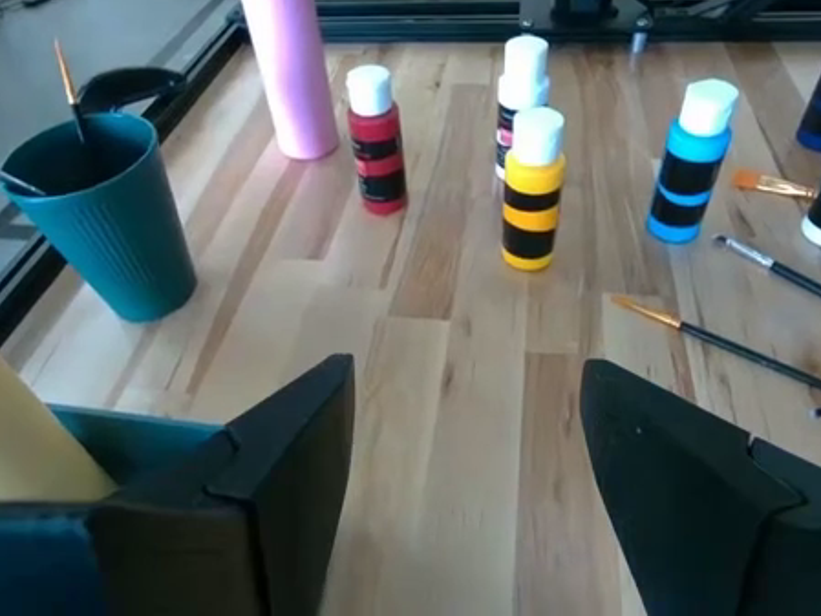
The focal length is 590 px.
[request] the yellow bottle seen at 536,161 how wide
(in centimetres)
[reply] The yellow bottle seen at 536,161 is approximately 3.1 centimeters in width.
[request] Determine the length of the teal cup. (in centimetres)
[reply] Measured end to end, the teal cup is approximately 11.8 centimeters.
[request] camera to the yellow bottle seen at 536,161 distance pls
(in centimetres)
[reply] The distance between the lens and the yellow bottle seen at 536,161 is 32.1 centimeters.
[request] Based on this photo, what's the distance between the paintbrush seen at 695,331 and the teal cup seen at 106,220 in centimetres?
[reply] A string stretched from the paintbrush seen at 695,331 to the teal cup seen at 106,220 would measure 32.2 centimeters.
